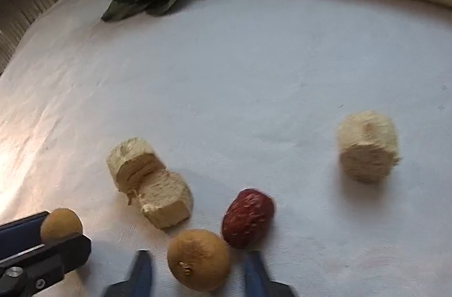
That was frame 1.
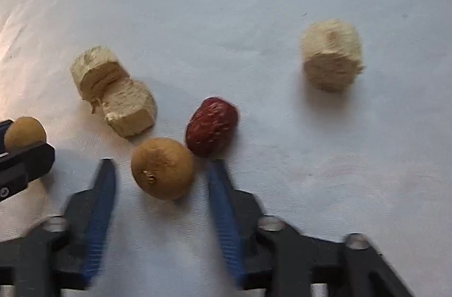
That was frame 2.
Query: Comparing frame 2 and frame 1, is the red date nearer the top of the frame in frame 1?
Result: no
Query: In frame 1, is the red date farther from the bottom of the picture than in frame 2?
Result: no
